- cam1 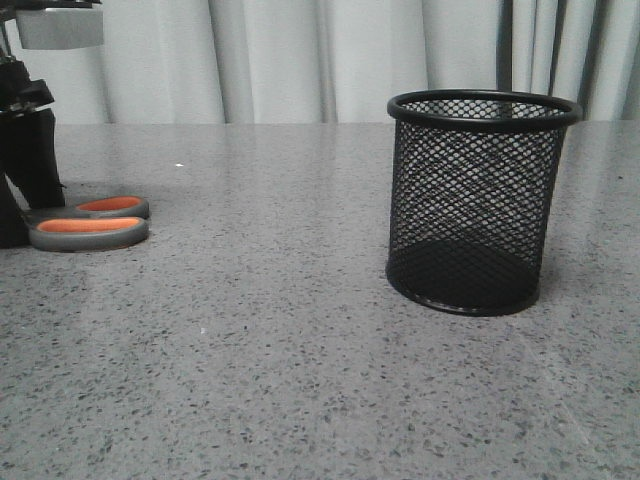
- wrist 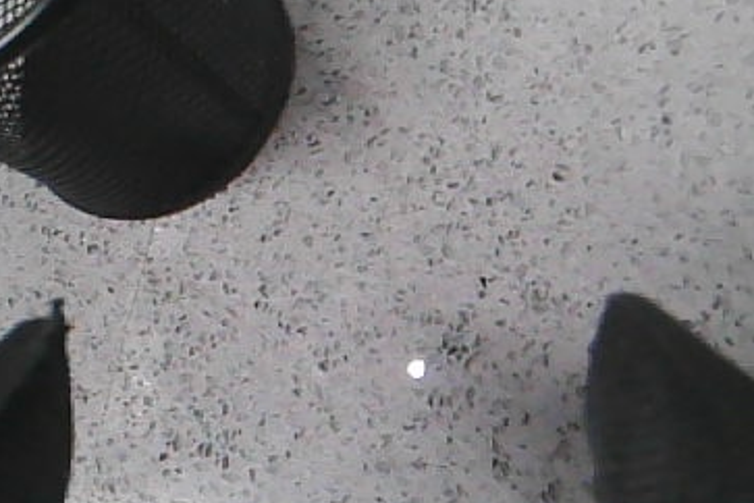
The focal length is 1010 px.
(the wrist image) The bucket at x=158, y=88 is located 117 mm from the end effector's fingertips.
